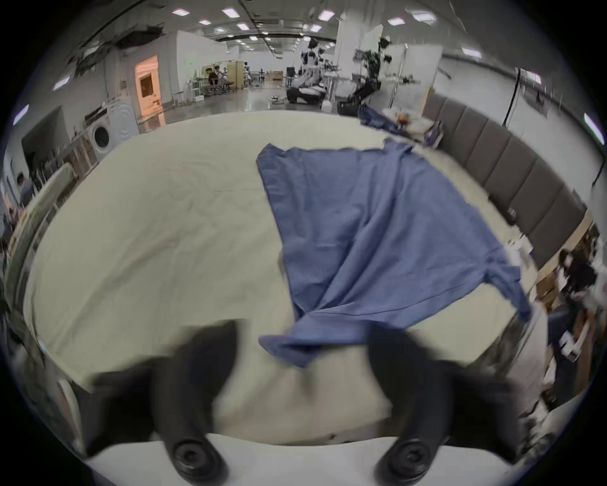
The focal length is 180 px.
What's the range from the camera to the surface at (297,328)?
roughly 0.161 metres
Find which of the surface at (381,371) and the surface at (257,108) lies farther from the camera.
the surface at (257,108)
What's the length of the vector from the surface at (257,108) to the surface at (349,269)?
roughly 3.700 metres
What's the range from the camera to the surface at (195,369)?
roughly 0.056 metres
